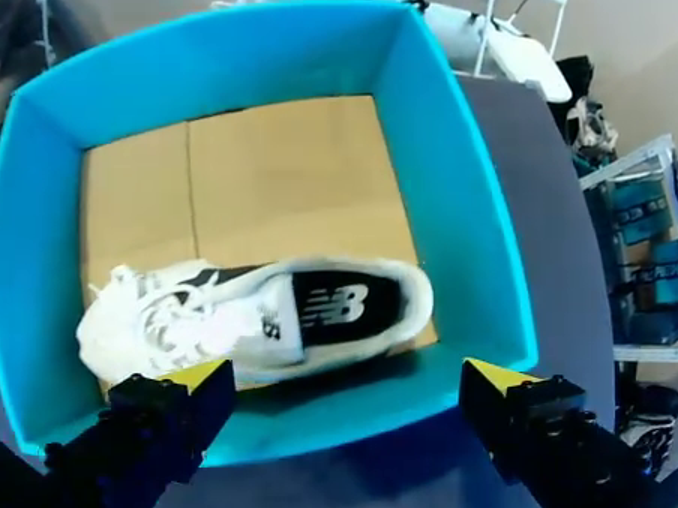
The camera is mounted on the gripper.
Depth-wise, of the surface at (92, 132) and the shoebox at (473, 203), the nearer is the shoebox at (473, 203).
The z-distance from the camera to the surface at (296, 3) is 7 inches.
Judging by eye, the surface at (155, 42) is 7 inches from the camera.
Measured in 3D, the distance from the shoebox at (473, 203) to the surface at (92, 132) is 15 inches.
As for the surface at (434, 125) and the surface at (422, 240), the farther away is the surface at (422, 240).
Out of the surface at (411, 195) and the surface at (464, 57), the one further from the camera is the surface at (464, 57).
